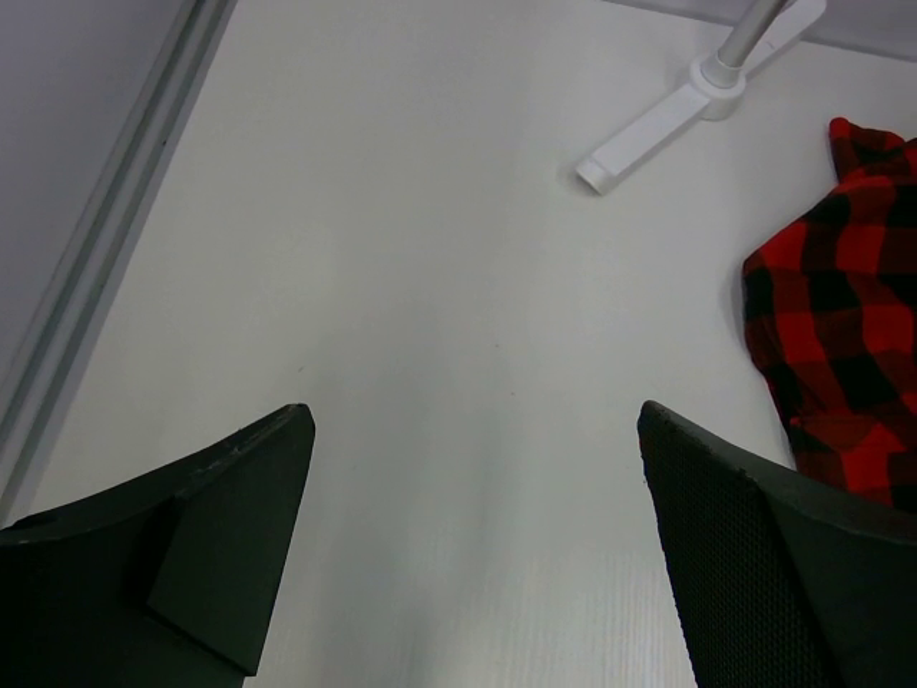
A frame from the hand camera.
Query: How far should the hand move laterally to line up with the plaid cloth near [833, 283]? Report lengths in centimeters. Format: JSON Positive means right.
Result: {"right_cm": 29.7}
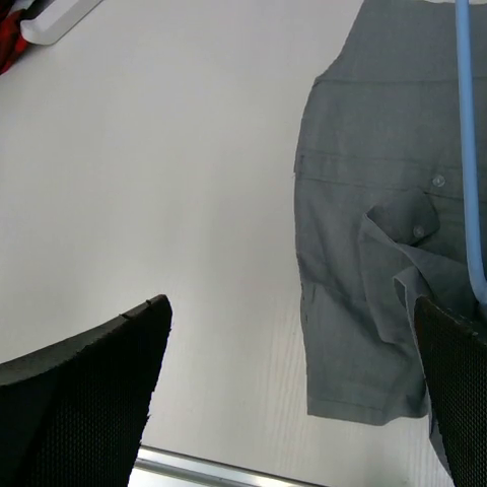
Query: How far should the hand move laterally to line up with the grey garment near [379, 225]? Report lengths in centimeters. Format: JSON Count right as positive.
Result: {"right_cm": 7.8}
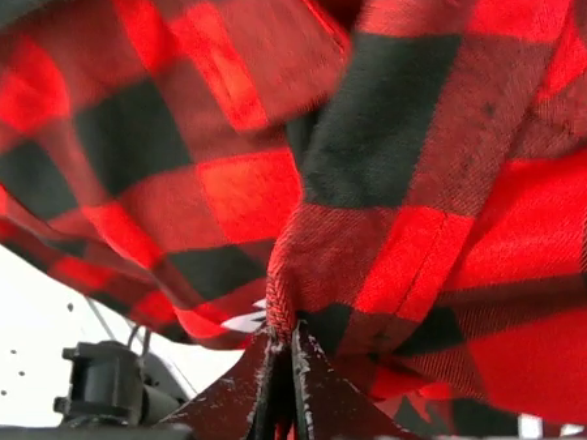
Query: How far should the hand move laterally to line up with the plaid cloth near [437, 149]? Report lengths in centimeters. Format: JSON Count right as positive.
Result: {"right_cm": 4.0}
